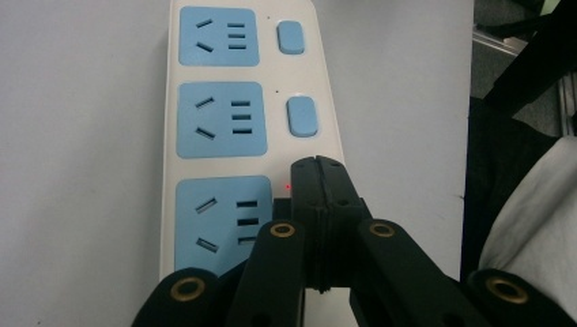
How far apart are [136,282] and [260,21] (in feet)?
0.418

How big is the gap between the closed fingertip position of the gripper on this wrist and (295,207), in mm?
37

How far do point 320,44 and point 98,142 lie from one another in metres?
0.115

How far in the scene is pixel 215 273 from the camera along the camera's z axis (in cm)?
9.7

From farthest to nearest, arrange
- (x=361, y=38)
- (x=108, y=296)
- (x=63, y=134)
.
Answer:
(x=361, y=38)
(x=63, y=134)
(x=108, y=296)

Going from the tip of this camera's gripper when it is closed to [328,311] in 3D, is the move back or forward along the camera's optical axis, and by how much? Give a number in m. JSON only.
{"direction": "back", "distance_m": 0.025}

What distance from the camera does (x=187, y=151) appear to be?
4.35 inches

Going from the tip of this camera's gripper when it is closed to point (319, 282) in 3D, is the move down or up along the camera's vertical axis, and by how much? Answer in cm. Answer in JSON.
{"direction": "down", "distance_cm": 2.4}

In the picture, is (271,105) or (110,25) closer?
(271,105)

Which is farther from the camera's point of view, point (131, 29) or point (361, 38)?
point (361, 38)

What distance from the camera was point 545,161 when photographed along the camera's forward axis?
25.9 centimetres

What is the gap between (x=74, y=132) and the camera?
0.138m

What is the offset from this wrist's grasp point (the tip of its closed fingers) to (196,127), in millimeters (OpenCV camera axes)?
(-45, -22, 1)

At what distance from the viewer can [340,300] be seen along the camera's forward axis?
0.293ft

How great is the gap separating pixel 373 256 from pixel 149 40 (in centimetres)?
16.5

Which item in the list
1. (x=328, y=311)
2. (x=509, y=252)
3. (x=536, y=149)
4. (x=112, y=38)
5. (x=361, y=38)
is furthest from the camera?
(x=536, y=149)

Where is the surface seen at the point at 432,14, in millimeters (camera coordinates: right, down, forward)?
(99, -103, 202)

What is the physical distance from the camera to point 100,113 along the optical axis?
0.143 meters

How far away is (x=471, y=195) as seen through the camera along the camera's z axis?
26.4 cm

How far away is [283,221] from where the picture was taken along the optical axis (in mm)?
75

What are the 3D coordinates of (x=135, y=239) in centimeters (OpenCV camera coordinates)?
(-6.6, 3.2, 12.6)

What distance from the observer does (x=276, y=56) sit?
13.3cm

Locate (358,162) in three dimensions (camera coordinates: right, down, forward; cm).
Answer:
(3.6, 0.0, 15.4)

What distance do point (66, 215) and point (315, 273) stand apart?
11.3 cm

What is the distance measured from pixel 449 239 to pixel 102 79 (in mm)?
192

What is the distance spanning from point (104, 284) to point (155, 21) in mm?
139

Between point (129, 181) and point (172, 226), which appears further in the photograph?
point (129, 181)
